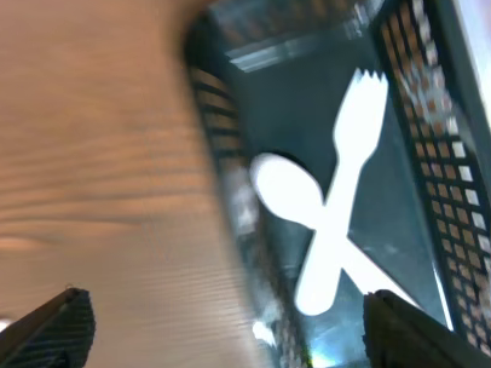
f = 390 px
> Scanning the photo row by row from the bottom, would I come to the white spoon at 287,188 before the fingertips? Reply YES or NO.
NO
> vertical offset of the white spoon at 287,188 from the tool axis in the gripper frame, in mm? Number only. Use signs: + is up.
-55
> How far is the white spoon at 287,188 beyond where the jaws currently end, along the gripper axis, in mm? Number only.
163
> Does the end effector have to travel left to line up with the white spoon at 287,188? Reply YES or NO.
NO
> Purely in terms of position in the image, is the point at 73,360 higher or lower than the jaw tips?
lower
